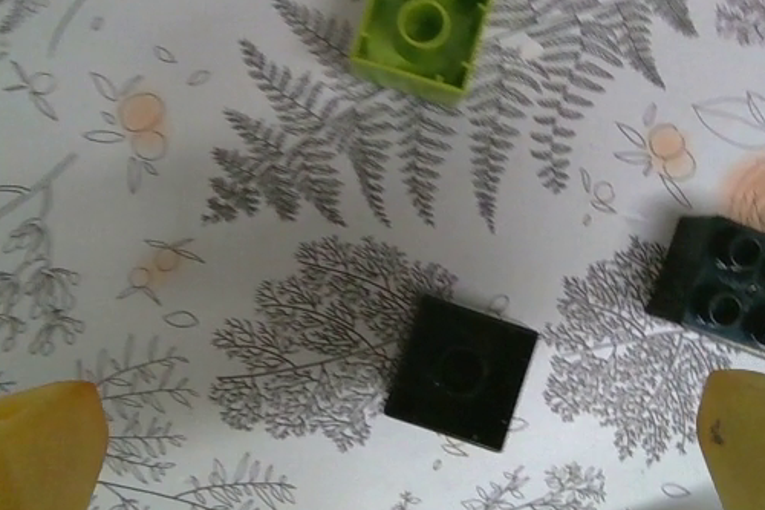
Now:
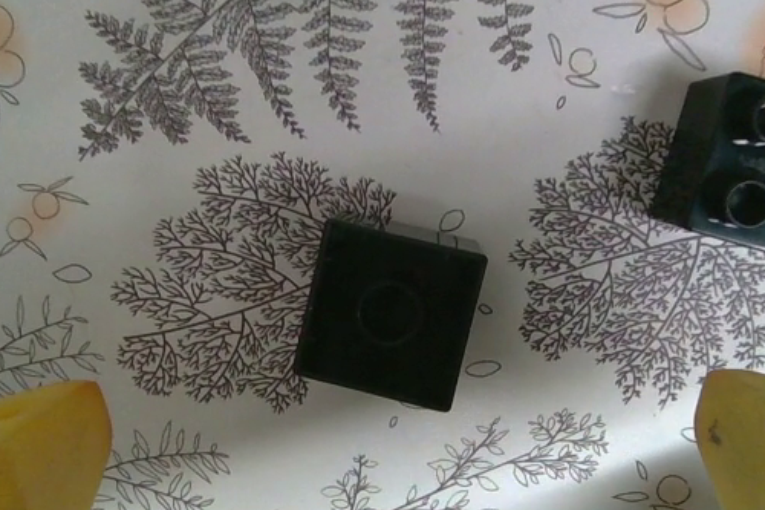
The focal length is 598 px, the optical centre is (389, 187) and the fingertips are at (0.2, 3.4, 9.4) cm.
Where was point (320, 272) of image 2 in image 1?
[411, 334]
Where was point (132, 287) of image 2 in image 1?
[231, 335]
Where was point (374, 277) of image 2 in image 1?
[452, 342]
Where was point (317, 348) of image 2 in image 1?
[405, 394]
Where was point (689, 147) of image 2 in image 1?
[682, 265]
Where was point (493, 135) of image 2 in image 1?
[535, 240]
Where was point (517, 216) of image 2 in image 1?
[548, 304]
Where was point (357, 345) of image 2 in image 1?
[435, 394]
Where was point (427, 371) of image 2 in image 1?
[487, 420]
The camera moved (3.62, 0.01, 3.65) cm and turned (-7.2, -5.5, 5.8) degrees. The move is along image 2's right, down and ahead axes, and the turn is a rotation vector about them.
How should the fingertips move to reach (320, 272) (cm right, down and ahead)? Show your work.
In image 1: (411, 334)
Lens distortion: small
Without the rotation = (411, 334) rotated by (7.2, 5.5, -5.8) degrees = (479, 252)
Parallax in x = 479 − 320 = 159 px
Pixels from centre = 479 − 389 = 90 px
Depth = (focal length × move right − pixels from centre × move ahead) ÷ parallax = (598 × 3.62 − 90 × 3.65) ÷ 159 = (2164.76 − 328.5) ÷ 159 = 1836.26 ÷ 159 = 11.5 cm
Right of the camera = (x − centre x) × depth ÷ focal length = (320 − 389) × 11.5 ÷ 598 = -1.3 cm
Down from the camera = (y − centre y) × depth ÷ focal length = (272 − 187) × 11.5 ÷ 598 = 1.6 cm
Offset = (right, down, depth) − fingertips = (-1.3, 1.6, 11.5) − (0.2, 3.4, 9.4) = (-1.5, -1.8, 2.1) cm
Is that point where the fingertips would close? no
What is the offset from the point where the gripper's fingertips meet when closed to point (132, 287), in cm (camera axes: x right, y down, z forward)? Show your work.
In image 1: (231, 335)
Lens distortion: small
Without the rotation = (231, 335) rotated by (7.2, 5.5, -5.8) degrees = (305, 267)
Parallax in x = 305 − 132 = 173 px
Pixels from centre = 305 − 389 = -84 px
Depth = (focal length × move right − pixels from centre × move ahead) ÷ parallax = (598 × 3.62 − (-84) × 3.65) ÷ 173 = (2164.76 − (-306.6)) ÷ 173 = 2471.36 ÷ 173 = 14.3 cm
Right of the camera = (x − centre x) × depth ÷ focal length = (132 − 389) × 14.3 ÷ 598 = -6.1 cm
Down from the camera = (y − centre y) × depth ÷ focal length = (287 − 187) × 14.3 ÷ 598 = 2.4 cm
Offset = (right, down, depth) − fingertips = (-6.1, 2.4, 14.3) − (0.2, 3.4, 9.4) = (-6.3, -1.0, 4.9) cm
Is that point where the fingertips would close? no
